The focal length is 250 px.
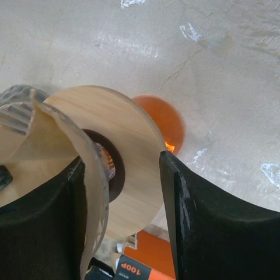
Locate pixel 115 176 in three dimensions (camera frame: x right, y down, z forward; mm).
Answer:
(-17, 26, 178)

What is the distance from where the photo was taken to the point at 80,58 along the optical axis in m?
0.32

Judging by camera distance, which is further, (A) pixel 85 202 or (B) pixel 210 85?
(B) pixel 210 85

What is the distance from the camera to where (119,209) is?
0.18 metres

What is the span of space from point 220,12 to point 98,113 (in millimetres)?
177

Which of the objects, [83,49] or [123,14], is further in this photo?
[83,49]

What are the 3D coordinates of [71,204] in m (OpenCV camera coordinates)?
(-0.028, 0.026, 0.100)

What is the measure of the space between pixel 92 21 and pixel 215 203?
0.939ft

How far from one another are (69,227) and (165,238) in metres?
0.28

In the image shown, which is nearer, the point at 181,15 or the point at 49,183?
the point at 49,183

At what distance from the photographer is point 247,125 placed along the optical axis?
27.6 centimetres

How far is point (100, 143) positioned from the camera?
174 mm

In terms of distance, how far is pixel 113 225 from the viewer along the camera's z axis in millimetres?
190

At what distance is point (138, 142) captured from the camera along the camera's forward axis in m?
0.17

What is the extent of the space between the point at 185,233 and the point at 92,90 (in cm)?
11.4

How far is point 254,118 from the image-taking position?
272mm

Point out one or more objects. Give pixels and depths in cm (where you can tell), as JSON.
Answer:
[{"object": "collar", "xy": [129, 125], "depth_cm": 16.5}, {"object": "paper", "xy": [18, 146]}]

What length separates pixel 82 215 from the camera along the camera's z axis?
0.12 metres
